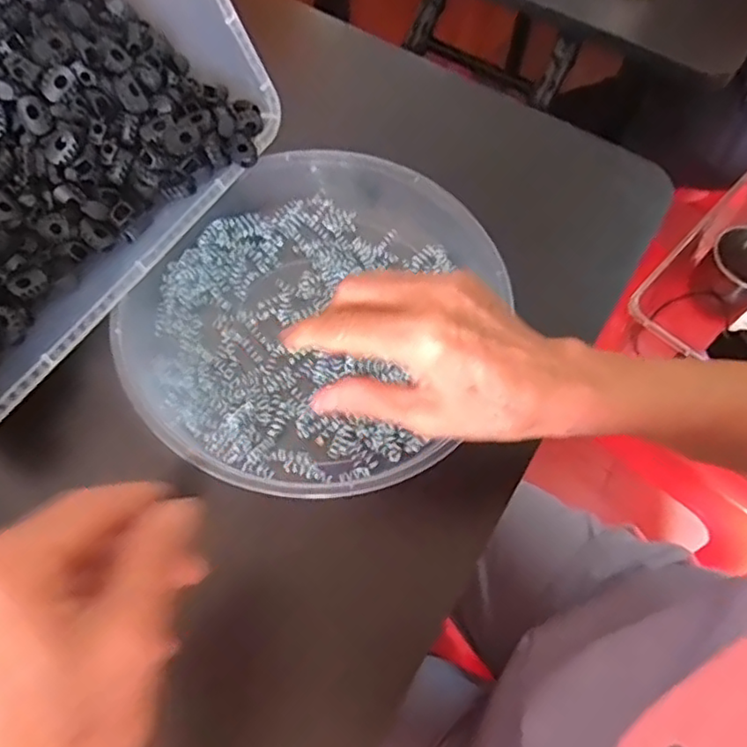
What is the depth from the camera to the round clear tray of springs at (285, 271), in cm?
40.1
